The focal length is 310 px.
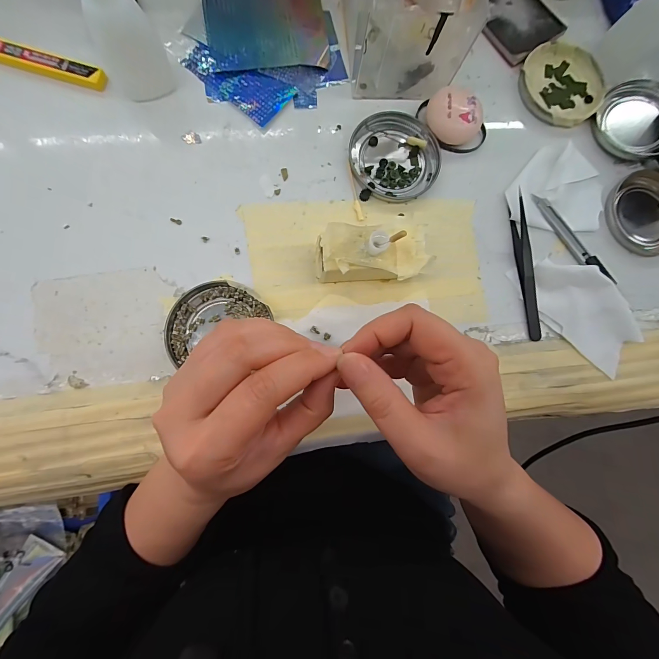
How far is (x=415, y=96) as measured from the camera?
0.29 m

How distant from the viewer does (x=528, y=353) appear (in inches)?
10.41

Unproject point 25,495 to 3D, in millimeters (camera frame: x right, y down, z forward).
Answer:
(-217, 119, 222)

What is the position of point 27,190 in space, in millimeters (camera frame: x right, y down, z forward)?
(-231, -106, 239)

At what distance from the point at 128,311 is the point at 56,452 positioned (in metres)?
0.11

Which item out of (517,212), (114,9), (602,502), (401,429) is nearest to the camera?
(401,429)

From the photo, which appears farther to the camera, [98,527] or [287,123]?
[287,123]

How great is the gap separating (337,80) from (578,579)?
451 mm

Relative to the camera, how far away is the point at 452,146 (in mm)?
278

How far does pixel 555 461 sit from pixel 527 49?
56.49 inches

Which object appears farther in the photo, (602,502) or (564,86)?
(602,502)

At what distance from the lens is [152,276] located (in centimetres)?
24.7

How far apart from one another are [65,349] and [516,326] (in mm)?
362

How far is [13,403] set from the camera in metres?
0.23

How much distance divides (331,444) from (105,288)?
21.5cm

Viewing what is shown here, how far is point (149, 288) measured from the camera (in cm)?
24.5

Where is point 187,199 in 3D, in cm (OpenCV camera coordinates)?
(-11.7, -10.7, 25.6)

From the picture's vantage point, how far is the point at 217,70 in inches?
10.52

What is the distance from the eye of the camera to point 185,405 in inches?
5.37

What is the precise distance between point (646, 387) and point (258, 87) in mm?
424

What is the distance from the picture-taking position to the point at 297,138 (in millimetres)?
270

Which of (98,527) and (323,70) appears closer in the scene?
(98,527)

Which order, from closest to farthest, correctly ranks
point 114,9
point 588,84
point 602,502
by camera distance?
point 114,9
point 588,84
point 602,502
